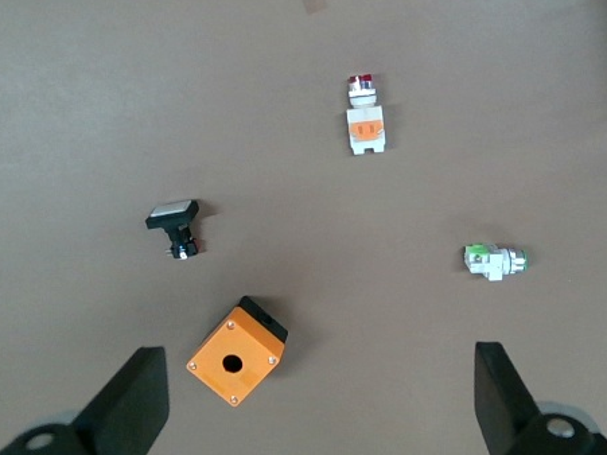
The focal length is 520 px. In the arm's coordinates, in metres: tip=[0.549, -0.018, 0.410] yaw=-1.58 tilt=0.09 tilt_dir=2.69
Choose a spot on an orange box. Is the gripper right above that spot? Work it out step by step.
Orange box: at (242, 349)
Where the gripper would land: (361, 153)
Offset right in the image ≈ -0.130 m
Offset up in the image ≈ -0.202 m
Image right, in the arm's axes = (cos(yaw), sin(yaw)) = (cos(-1.58), sin(-1.58)) = (-0.009, -1.000)
Image up, in the arm's axes = (-sin(yaw), cos(yaw)) = (1.000, -0.009)
Move = offset right × image right + offset up × image up = -0.130 × (-0.009, -1.000) + (-0.202) × (1.000, -0.009) = (-0.201, 0.132) m
Target = tip + move = (0.549, -0.018) + (-0.201, 0.132) = (0.348, 0.114) m
Length of the move = √((-0.201)² + 0.132²) = 0.240 m
Lined up (within 0.02 m)? 0.240 ≥ 0.02, so no
